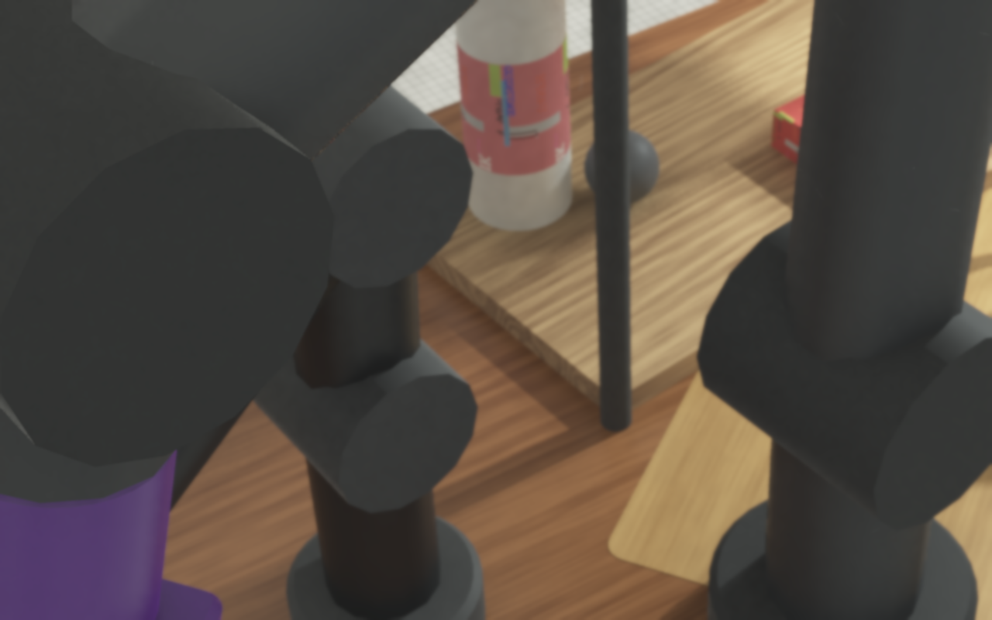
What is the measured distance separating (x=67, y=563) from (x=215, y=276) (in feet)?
0.341

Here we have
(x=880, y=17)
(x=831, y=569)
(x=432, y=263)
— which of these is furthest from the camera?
(x=432, y=263)

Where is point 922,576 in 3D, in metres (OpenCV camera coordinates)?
(0.192, 0.120, 0.948)

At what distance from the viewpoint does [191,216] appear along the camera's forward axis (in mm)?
491

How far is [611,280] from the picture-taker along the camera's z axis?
3.347 feet

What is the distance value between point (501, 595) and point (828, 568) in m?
0.177

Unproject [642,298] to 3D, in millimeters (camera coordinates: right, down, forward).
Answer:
(80, -6, 1142)

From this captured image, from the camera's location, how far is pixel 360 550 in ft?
3.055

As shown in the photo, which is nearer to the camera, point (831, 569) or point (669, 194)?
point (831, 569)

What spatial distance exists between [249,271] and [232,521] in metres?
0.563

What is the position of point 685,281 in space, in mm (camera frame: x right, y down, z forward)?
(103, -15, 1151)

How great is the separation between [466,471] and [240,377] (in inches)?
21.73

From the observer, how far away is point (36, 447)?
53.3 cm

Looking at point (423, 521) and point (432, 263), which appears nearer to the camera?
point (423, 521)

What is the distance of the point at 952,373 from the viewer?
0.817m

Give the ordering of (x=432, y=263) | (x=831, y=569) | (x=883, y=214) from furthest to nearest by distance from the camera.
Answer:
(x=432, y=263), (x=831, y=569), (x=883, y=214)

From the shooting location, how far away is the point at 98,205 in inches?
18.51

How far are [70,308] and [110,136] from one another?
0.041 m

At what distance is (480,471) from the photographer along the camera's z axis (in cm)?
107.6

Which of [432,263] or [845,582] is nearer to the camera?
[845,582]

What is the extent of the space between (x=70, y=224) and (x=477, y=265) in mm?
706

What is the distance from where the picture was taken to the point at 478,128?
3.770 ft

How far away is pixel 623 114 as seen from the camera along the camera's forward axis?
954 millimetres
